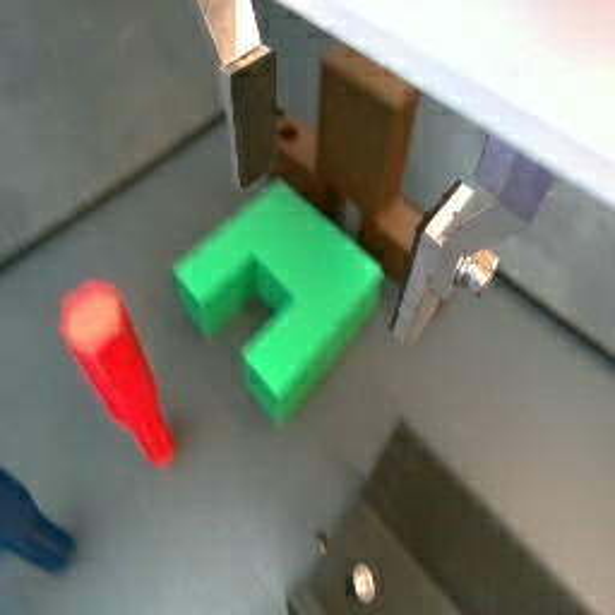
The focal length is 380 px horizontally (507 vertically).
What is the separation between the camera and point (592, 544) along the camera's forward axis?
0.675 feet

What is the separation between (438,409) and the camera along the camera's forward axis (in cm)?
24.0

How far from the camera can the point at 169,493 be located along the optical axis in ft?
0.693

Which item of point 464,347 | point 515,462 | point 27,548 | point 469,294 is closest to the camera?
point 27,548

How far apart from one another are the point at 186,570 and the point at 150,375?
0.081 metres

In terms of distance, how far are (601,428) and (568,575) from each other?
80mm

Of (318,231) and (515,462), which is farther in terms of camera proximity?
(318,231)

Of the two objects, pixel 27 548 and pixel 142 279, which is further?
pixel 142 279

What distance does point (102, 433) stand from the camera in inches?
8.90

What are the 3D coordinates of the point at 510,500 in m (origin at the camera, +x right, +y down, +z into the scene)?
(0.121, 0.083, 0.215)

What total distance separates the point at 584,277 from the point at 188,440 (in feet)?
0.919

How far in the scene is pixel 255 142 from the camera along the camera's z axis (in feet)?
0.544

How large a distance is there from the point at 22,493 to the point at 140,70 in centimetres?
27.3

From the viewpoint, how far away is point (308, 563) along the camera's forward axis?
0.647ft

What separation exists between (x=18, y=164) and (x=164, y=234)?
11.1cm

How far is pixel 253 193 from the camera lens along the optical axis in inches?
12.98

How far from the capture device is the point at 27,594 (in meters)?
0.187

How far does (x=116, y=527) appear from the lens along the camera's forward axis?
0.663 feet

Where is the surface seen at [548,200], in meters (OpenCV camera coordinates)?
(0.181, -0.060, 0.271)

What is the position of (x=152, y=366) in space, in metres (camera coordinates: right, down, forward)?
(-0.098, 0.028, 0.248)

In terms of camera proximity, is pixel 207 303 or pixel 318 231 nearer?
pixel 207 303

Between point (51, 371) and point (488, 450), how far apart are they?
28.1 cm

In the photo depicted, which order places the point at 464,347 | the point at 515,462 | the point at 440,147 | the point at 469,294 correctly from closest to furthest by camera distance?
the point at 515,462 < the point at 464,347 < the point at 469,294 < the point at 440,147
